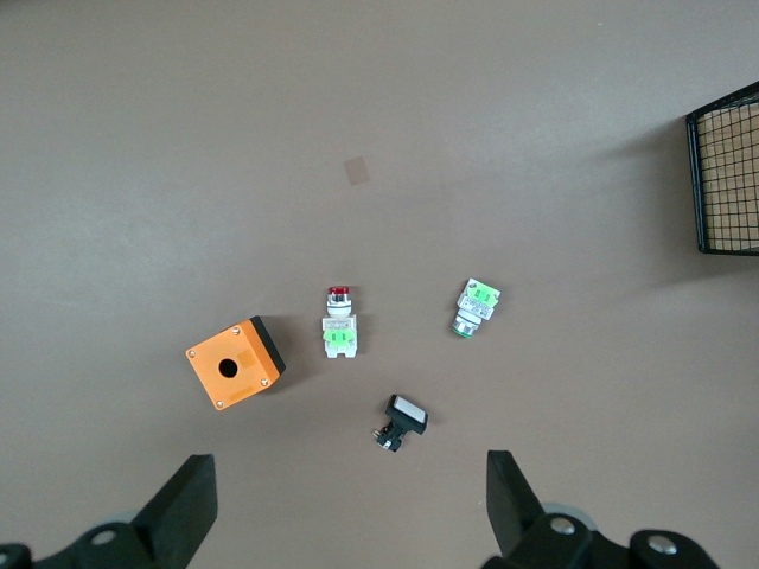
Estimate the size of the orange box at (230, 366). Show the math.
Real span ≈ 8.8 cm
Edges: (201, 382), (273, 344)
Span in pixels = √((273 − 201)² + (382 − 344)²) = 81 px
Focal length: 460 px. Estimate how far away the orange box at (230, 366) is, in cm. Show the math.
Depth = focal length × real span / span in pixels = 460 × 8.8 / 81 = 50.0 cm
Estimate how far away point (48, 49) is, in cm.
53.6
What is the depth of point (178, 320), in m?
0.567
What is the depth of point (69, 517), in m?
0.605
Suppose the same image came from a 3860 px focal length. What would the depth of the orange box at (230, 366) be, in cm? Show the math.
Depth = focal length × real span / span in pixels = 3860 × 8.8 / 81 = 419.4 cm
